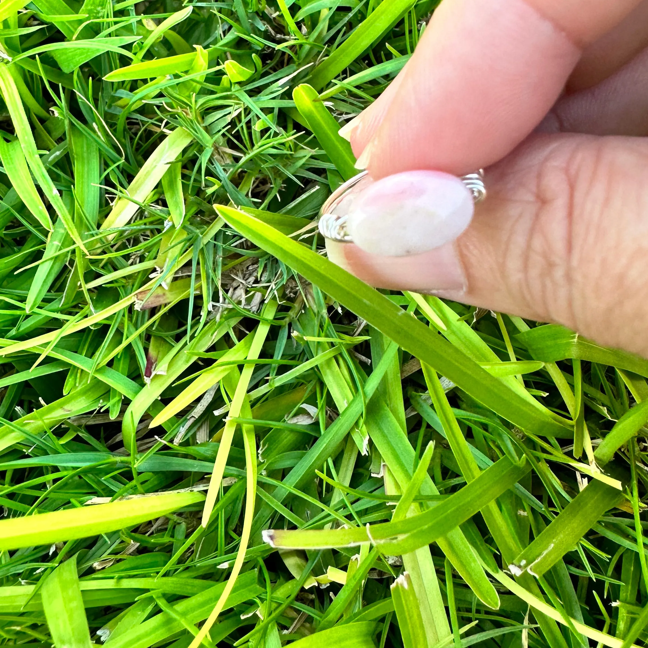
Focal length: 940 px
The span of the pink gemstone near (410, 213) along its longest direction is 0.015 metres.
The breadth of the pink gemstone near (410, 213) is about 0.010 metres.
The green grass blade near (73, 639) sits 0.111 metres from the camera.
